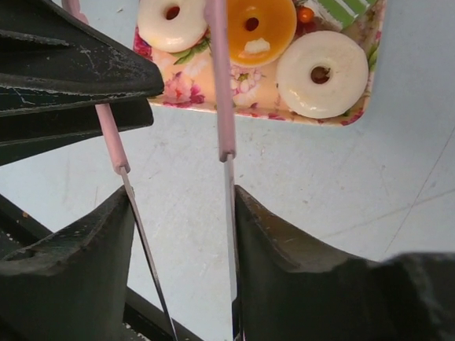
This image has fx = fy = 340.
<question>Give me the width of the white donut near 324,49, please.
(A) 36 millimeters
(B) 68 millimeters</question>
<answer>B</answer>
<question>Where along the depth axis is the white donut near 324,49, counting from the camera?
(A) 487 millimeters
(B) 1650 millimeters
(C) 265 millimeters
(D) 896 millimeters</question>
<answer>C</answer>
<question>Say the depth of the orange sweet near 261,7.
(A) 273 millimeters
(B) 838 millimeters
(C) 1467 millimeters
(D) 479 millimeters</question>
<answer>A</answer>
